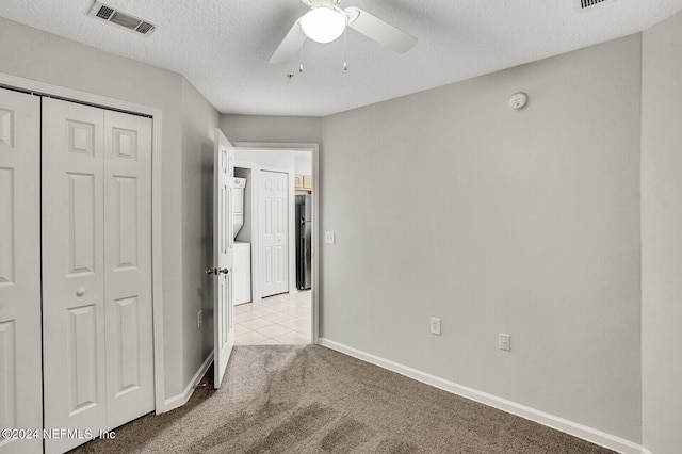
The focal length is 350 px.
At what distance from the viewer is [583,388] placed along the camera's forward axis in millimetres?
2125

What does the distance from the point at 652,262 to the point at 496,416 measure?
4.37ft

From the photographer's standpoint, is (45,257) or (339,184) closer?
(45,257)

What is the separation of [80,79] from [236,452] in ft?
7.47

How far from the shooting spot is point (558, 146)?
86.1 inches

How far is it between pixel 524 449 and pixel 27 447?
8.81 ft

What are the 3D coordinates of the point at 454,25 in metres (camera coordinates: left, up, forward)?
(-0.59, 1.04, 1.81)

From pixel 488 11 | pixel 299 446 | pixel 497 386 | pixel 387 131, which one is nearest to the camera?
pixel 488 11

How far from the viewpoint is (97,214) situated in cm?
207

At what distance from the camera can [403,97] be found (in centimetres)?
293

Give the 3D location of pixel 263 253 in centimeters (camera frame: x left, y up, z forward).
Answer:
(120, -41, 545)

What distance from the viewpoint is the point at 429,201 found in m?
2.79

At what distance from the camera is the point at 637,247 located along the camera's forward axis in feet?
6.41

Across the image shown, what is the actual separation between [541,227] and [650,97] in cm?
87

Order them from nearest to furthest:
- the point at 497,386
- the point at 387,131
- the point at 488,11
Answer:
the point at 488,11
the point at 497,386
the point at 387,131

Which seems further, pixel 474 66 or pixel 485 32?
pixel 474 66

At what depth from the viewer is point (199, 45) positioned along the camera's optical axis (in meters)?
2.02

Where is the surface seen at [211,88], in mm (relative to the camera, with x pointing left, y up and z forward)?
(1008, 1074, 2727)

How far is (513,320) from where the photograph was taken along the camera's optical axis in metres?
2.38

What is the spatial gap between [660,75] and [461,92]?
1110mm

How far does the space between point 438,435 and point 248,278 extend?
3.75m

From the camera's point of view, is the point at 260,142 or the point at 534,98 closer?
the point at 534,98

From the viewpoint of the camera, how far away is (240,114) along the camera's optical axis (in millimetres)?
3445
